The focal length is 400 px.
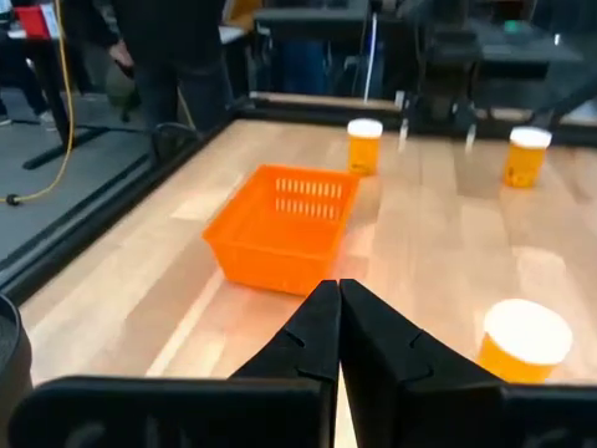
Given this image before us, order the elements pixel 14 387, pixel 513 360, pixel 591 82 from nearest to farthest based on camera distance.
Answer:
1. pixel 14 387
2. pixel 513 360
3. pixel 591 82

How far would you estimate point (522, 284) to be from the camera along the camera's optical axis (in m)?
0.37

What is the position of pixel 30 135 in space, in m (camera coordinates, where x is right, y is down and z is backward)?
(-1.972, -0.654, -2.898)

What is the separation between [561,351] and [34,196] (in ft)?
8.19

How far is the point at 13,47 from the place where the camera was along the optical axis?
91.59 inches

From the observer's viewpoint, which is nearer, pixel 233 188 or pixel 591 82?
pixel 233 188

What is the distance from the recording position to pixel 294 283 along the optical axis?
0.34 m

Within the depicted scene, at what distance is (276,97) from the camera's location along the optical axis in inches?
32.34

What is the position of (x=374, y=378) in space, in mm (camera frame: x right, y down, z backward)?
(13, 27, -69)

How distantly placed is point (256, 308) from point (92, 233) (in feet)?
0.67

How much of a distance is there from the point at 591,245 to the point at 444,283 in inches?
7.13

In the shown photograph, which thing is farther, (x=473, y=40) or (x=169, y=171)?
(x=473, y=40)

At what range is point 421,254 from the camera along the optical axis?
0.41 metres

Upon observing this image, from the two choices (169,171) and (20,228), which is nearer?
(169,171)

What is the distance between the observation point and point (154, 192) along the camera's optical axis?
51.4cm

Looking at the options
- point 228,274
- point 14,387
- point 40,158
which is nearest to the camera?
point 14,387

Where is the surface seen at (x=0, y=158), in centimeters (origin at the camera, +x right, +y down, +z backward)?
(-194.3, -42.6, -256.1)

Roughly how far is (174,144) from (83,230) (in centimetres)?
24.4

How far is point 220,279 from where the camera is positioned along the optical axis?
1.227ft

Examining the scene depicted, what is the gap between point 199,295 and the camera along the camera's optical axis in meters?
0.36

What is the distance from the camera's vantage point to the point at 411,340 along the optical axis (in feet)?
0.23

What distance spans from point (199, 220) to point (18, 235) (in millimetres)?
1819
